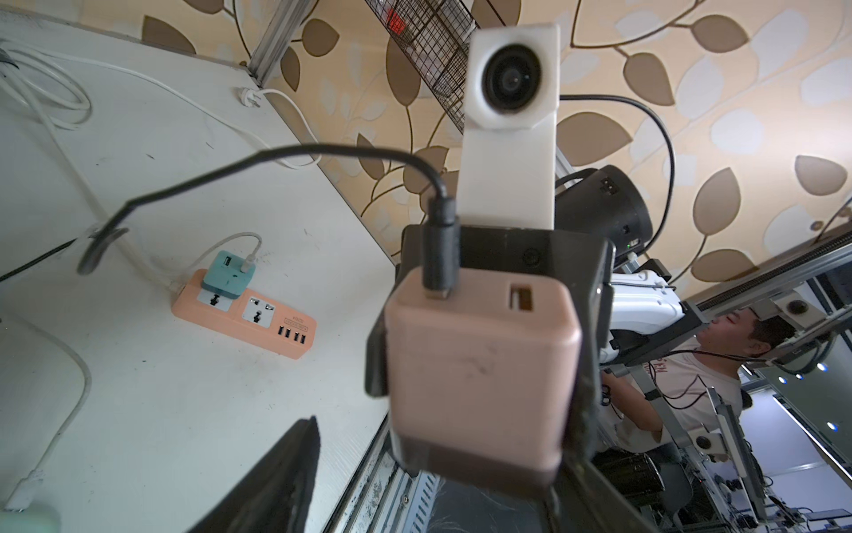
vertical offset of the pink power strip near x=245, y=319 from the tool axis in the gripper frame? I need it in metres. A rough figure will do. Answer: 0.13 down
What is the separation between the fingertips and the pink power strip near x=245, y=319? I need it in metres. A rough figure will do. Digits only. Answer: 0.34
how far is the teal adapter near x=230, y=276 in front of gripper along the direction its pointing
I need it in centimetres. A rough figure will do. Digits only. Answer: 23
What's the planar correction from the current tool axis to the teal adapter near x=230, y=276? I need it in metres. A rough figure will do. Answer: 0.22 left and 0.07 down
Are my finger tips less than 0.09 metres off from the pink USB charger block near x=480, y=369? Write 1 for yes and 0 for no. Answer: 1
